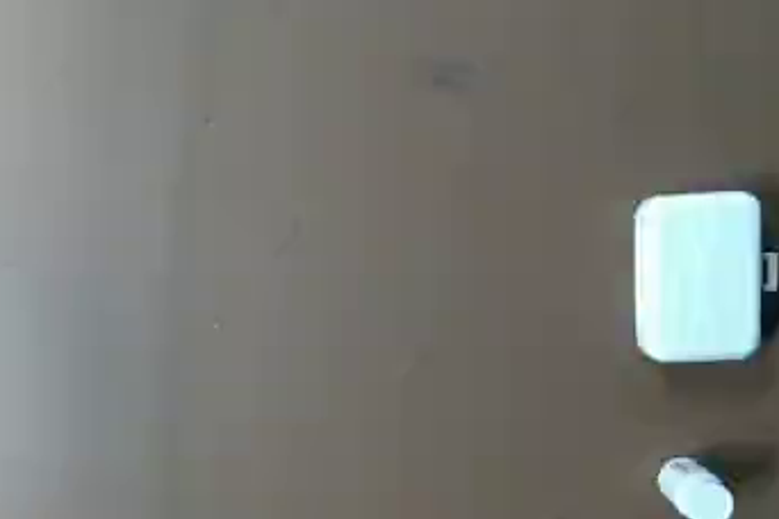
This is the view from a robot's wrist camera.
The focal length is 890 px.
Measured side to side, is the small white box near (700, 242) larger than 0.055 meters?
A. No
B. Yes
B
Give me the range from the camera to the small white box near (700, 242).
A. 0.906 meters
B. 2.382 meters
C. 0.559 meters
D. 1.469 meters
C
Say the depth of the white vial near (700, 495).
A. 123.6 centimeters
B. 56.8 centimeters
B
